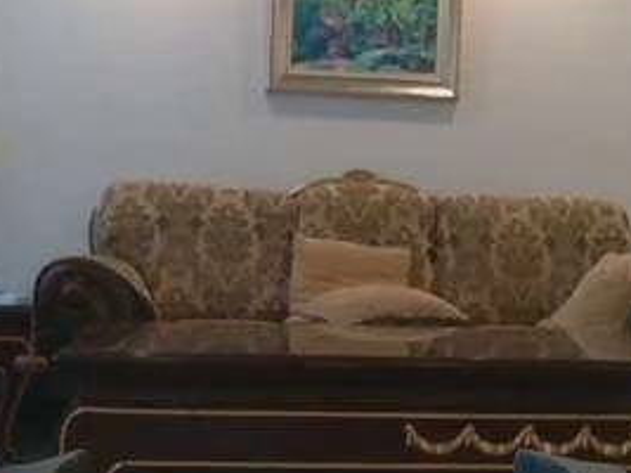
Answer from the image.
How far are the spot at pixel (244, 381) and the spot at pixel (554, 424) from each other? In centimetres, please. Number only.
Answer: 58.0
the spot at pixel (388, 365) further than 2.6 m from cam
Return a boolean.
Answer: False
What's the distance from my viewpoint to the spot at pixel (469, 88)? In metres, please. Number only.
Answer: 4.014
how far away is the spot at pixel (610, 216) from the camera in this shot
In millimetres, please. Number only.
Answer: 3758
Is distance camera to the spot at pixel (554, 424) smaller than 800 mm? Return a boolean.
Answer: False
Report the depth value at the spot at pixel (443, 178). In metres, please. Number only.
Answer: 3.984
